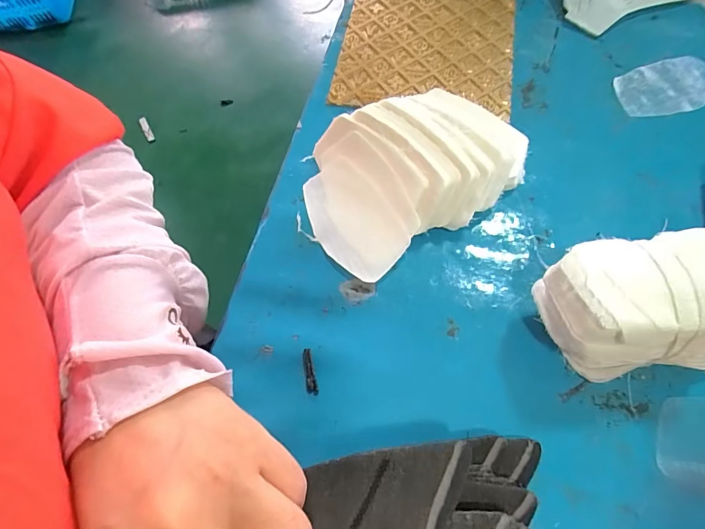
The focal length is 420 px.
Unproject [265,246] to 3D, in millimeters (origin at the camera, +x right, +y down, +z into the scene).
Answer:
(-62, -13, 299)

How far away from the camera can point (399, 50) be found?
364 millimetres

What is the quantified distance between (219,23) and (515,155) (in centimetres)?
163.9

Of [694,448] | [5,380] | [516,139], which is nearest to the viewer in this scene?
[5,380]

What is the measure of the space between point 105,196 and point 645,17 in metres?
0.46

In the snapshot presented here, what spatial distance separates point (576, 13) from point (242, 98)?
1.11m

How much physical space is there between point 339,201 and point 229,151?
102.9 cm

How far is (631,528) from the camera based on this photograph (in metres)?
0.22

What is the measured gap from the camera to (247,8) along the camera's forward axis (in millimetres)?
1582

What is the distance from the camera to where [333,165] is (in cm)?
30.4

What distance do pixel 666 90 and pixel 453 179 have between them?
21.8cm

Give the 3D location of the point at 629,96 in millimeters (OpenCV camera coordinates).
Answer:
(223, -135, 336)

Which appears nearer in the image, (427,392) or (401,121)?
(427,392)

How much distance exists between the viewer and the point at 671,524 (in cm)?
21.9

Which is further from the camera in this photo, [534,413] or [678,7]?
[678,7]

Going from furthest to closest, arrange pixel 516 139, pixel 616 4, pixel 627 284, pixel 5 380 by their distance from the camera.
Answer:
pixel 616 4
pixel 516 139
pixel 627 284
pixel 5 380

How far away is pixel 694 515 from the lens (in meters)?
0.22

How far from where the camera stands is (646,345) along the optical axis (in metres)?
0.21

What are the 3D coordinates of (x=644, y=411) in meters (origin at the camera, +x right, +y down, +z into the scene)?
(0.169, 0.085, 0.242)

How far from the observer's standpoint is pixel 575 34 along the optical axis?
36.5 centimetres

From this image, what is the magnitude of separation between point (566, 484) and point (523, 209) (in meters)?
0.18

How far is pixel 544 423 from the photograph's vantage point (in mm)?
241
